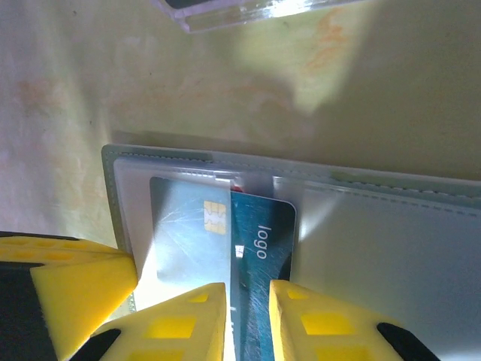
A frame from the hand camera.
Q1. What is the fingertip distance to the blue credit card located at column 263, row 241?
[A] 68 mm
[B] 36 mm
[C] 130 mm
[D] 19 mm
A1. D

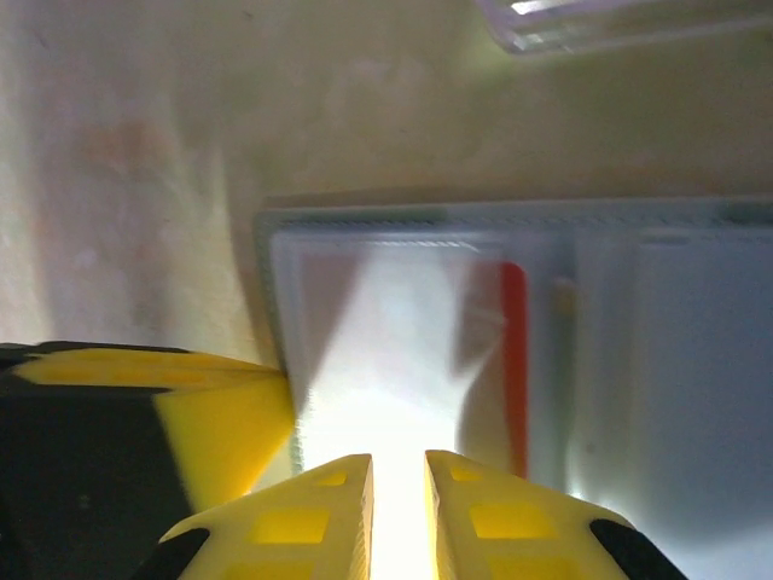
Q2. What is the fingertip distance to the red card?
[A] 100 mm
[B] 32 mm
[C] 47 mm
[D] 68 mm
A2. B

